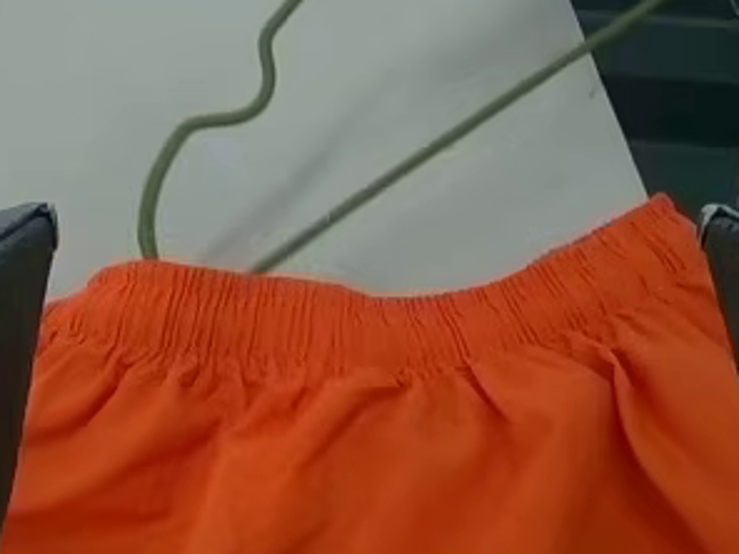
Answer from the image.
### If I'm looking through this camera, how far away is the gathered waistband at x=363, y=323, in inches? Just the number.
12.6

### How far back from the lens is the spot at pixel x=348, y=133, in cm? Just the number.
41.2

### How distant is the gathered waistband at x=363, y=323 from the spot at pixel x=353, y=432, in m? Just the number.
0.040

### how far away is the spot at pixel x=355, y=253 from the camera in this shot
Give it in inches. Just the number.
14.3

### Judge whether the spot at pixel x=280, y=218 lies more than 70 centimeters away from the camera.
no

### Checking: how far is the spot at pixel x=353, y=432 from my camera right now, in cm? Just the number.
29.5

